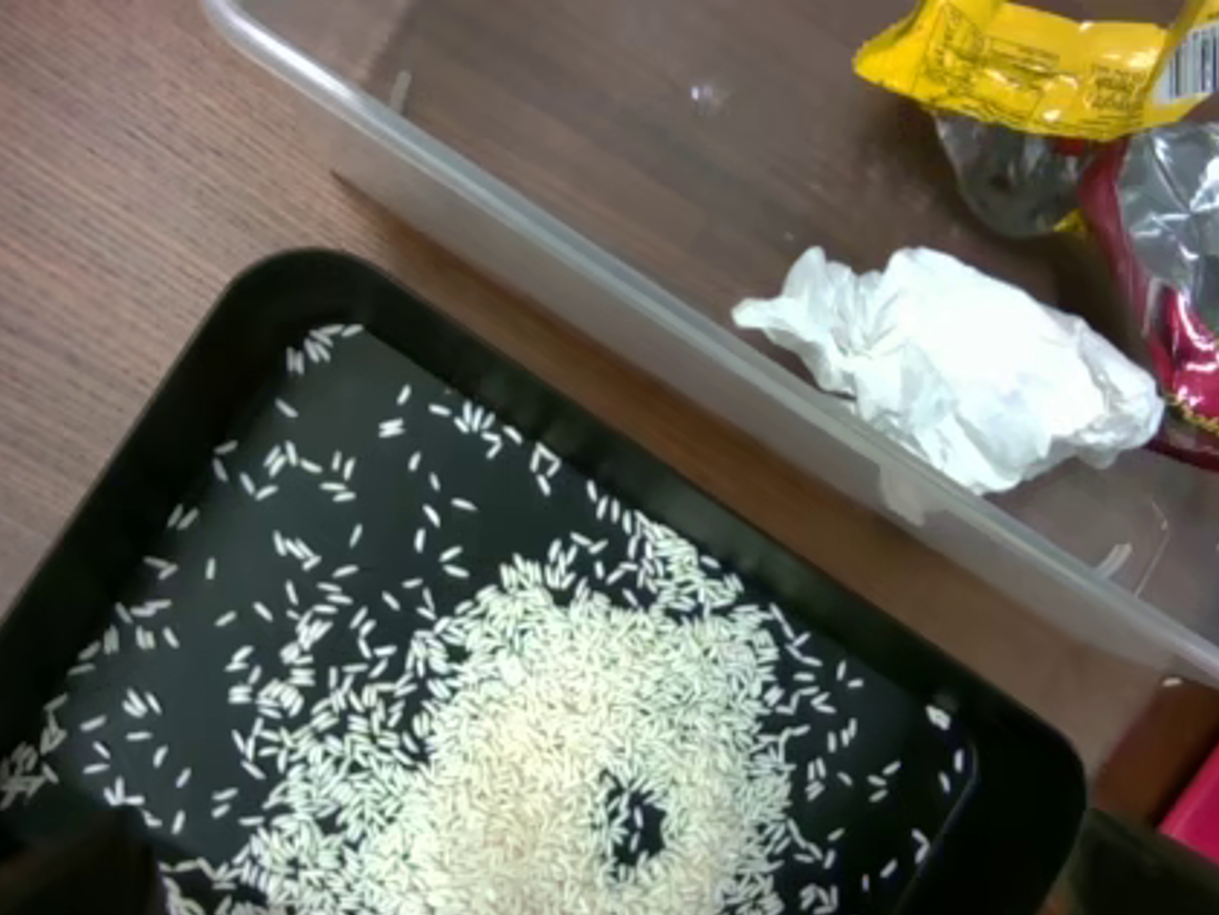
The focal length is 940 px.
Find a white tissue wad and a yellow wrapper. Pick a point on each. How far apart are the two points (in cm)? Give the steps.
White tissue wad: pixel (977, 374), depth: about 25.4 cm
Yellow wrapper: pixel (1014, 68), depth: about 25.2 cm
Gap across the image: about 8.3 cm
Depth gap = 25.4 - 25.2 = 0.2 cm
Straight-line distance = sqrt(gap across the image^2 + depth gap^2) = sqrt(8.3^2 + 0.2^2) = 8.3 cm
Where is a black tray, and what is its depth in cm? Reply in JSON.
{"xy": [951, 913], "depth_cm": 28.7}
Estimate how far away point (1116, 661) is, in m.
0.315
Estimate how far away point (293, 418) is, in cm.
25.8
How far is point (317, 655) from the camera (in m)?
0.261
